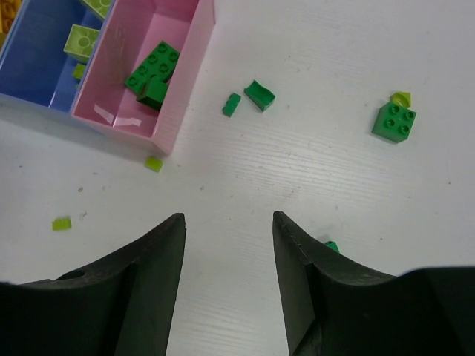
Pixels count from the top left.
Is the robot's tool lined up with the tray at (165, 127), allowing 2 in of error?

no

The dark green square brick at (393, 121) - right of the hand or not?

yes

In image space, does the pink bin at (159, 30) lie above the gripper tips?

yes

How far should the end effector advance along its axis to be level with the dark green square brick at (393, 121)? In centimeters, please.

approx. 15.9 cm

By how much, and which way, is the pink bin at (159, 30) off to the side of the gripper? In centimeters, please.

left 8.3 cm

